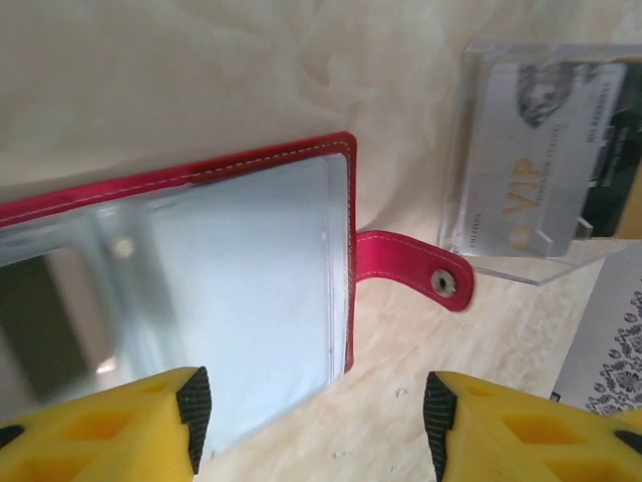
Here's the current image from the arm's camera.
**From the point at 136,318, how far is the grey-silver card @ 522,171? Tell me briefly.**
About 0.170 metres apart.

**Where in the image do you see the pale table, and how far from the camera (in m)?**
202,81, 0.097 metres

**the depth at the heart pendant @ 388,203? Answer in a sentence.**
No heart pendant in view, so I can't say.

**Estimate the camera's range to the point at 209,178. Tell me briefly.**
0.104 metres or so.

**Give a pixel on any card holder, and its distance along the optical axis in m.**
252,261, 0.114 metres

